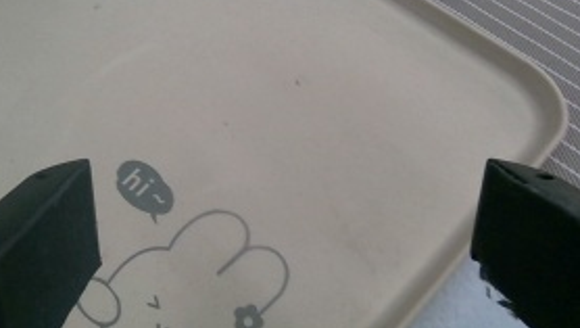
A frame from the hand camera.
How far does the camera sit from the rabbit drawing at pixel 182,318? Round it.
Depth: 17 centimeters.
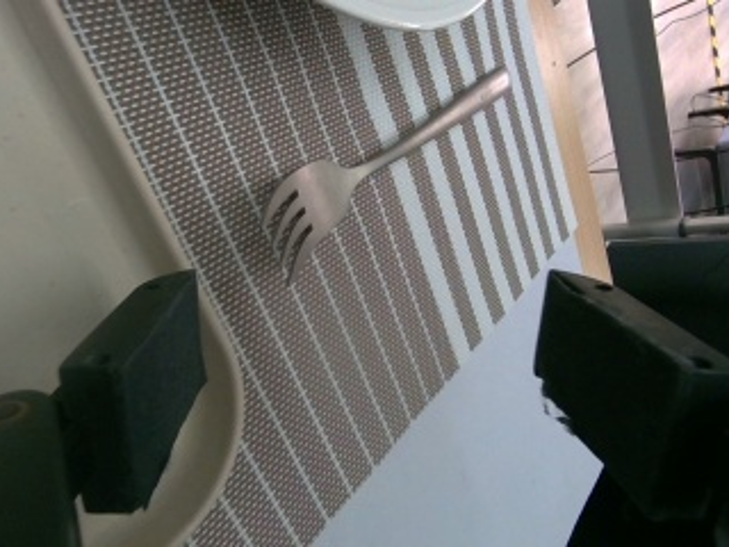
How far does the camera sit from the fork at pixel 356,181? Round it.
Depth: 17 centimeters.
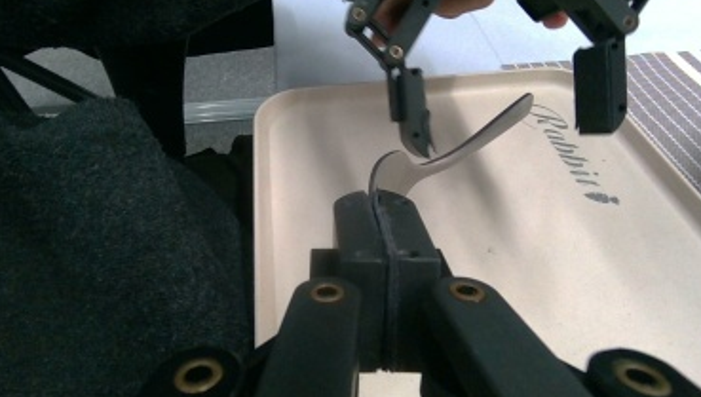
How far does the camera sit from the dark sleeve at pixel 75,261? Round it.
Depth: 20 centimeters.
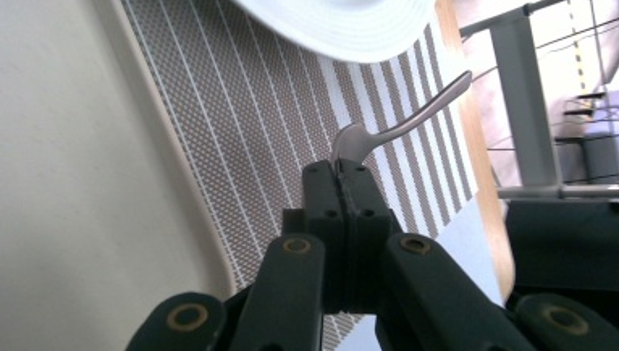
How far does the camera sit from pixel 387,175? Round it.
Depth: 23 centimeters.
